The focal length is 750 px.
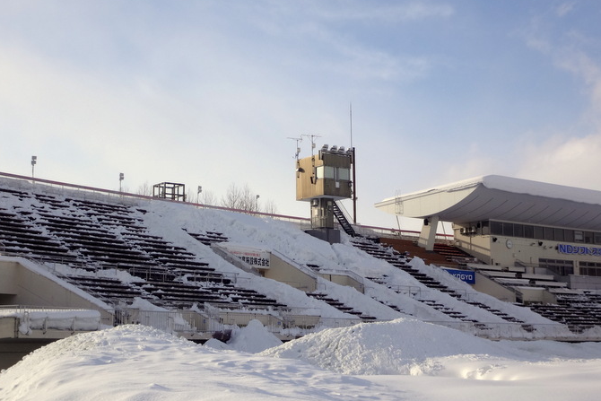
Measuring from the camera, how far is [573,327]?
140 feet

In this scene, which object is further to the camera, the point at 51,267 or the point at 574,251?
the point at 574,251

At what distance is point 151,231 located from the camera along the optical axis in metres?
39.1

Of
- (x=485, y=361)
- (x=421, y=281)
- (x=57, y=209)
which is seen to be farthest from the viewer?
(x=421, y=281)

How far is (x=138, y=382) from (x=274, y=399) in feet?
8.01

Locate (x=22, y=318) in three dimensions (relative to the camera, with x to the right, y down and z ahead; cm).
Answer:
(-805, 343, 2151)

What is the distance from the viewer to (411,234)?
5968 centimetres

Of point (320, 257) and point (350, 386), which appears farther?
point (320, 257)

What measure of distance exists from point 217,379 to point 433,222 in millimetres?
45717

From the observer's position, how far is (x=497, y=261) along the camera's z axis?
5539 centimetres

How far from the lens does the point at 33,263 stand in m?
27.2

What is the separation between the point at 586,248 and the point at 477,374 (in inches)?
1923

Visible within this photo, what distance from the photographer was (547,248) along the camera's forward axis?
193ft

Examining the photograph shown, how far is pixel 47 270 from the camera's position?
89.3 ft

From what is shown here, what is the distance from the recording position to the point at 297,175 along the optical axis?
168 feet

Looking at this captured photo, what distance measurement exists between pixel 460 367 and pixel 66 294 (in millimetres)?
14698

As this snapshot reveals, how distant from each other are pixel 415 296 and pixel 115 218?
1714 cm

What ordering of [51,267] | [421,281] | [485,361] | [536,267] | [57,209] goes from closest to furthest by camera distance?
[485,361], [51,267], [57,209], [421,281], [536,267]

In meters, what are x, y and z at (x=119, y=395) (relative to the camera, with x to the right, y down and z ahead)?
(-2.40, 2.58, 9.86)

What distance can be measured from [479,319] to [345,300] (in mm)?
8401

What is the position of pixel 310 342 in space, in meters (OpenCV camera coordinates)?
(0.27, 3.78, 19.91)

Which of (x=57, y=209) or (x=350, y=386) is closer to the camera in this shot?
(x=350, y=386)

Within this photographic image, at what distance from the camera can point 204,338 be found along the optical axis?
2638 cm
